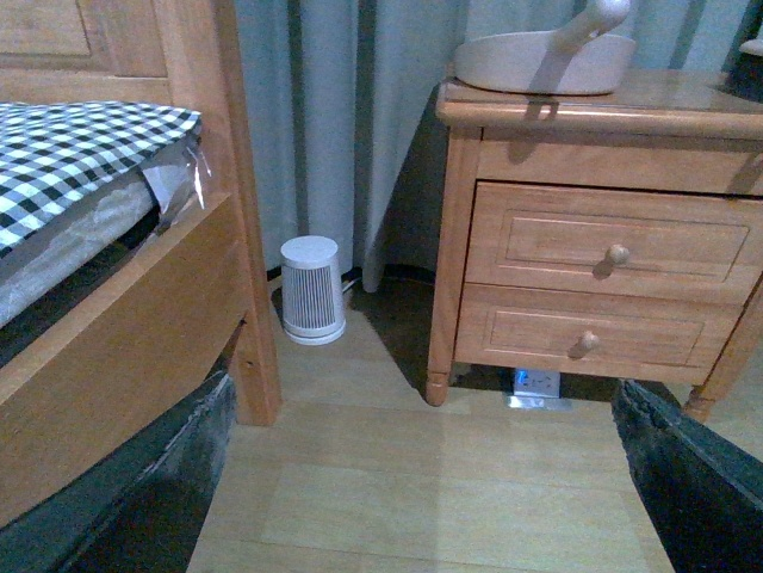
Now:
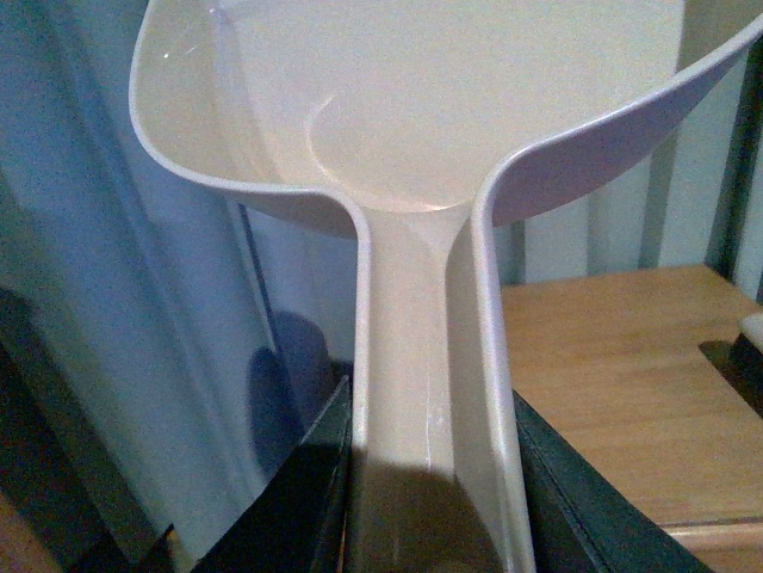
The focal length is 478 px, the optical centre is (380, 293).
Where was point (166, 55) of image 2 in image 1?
out of view
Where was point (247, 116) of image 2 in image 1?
out of view
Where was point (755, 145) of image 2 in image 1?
out of view
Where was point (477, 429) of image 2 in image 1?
moved
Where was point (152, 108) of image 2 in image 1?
out of view
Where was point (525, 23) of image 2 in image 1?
out of view
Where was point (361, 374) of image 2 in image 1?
moved
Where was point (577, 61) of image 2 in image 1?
out of view
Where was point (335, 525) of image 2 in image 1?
on the gripper
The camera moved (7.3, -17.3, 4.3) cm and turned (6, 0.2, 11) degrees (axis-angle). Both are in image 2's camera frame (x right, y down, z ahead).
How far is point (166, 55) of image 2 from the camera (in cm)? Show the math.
In image 1: out of view, so can't triangulate
Depth: about 19.8 cm
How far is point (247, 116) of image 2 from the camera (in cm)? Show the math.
In image 1: out of view, so can't triangulate
Depth: about 21.5 cm
